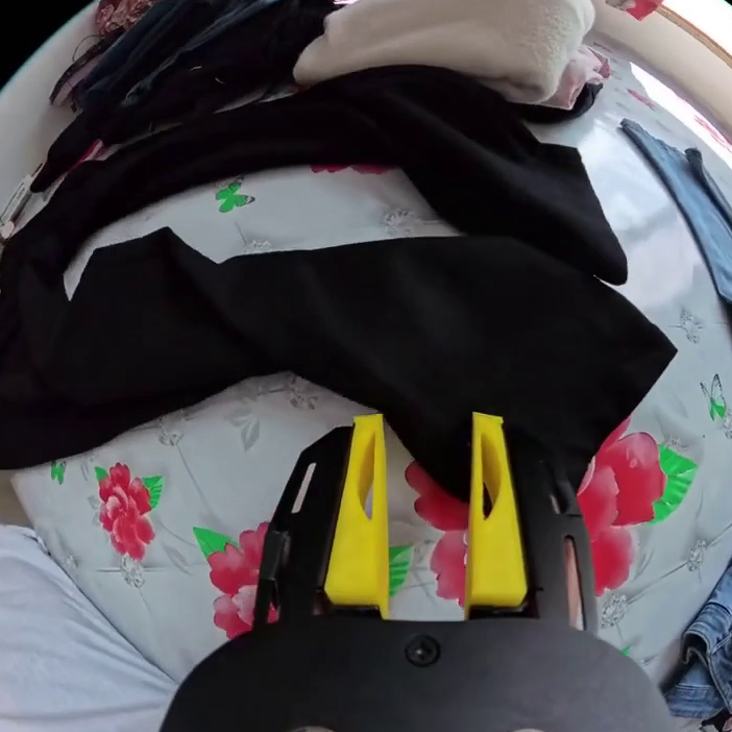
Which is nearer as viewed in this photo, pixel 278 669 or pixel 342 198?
pixel 278 669

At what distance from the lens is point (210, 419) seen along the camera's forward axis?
7.46 inches

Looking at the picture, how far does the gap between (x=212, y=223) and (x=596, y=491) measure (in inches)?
14.96

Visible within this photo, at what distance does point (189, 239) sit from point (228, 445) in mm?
195

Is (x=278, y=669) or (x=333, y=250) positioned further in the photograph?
(x=333, y=250)

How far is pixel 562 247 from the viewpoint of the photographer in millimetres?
173

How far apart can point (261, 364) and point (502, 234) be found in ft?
0.621

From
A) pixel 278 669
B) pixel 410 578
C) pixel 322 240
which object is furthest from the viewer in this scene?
pixel 322 240

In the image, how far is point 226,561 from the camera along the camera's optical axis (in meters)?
0.161

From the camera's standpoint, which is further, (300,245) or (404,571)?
(300,245)

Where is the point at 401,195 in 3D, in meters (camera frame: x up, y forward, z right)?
(0.143, 0.227, 0.025)

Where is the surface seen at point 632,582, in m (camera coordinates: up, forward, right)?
(-0.152, 0.116, 0.196)

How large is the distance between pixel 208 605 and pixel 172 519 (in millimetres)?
69

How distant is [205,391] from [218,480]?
60mm

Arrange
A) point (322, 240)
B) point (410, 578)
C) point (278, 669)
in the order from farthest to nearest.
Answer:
point (322, 240) → point (410, 578) → point (278, 669)

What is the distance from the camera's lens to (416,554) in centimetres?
15.2

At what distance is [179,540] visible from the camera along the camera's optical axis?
168 mm

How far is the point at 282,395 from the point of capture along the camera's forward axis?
187 mm

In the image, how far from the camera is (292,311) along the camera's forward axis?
0.176 meters

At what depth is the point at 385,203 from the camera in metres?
0.225

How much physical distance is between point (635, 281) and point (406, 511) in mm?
275

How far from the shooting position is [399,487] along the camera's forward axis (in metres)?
0.164

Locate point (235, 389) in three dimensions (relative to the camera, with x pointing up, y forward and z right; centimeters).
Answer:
(-1.3, 19.3, -9.0)
